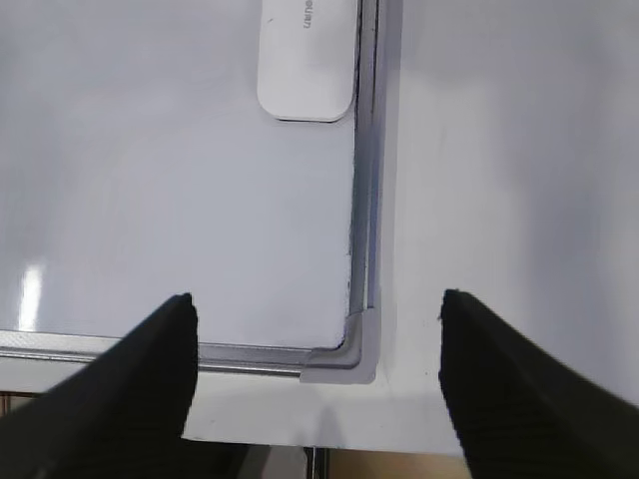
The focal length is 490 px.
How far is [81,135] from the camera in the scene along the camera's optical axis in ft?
1.132

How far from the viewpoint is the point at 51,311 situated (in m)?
0.331

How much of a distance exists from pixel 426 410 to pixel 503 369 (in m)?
0.254

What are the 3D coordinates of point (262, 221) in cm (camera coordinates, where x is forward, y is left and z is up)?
(33.2, 4.1, 0.0)

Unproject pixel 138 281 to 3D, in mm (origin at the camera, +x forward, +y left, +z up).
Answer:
(331, 124, -41)

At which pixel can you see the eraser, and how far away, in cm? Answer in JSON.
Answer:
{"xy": [308, 60], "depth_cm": 31.5}

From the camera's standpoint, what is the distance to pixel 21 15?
35.9 cm

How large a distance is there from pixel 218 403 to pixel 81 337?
0.327 feet

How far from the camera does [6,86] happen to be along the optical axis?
35.2 centimetres

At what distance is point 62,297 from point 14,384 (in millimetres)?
65

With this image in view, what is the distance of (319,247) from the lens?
325 mm

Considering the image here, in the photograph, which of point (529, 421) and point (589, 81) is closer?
point (529, 421)

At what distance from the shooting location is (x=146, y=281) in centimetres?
33.1

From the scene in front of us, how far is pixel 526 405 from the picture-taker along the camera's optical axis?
78 mm

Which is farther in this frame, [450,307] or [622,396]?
[622,396]

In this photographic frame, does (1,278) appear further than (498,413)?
Yes

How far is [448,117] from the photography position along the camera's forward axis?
33.9 centimetres

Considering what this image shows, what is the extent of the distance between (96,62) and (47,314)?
178 mm
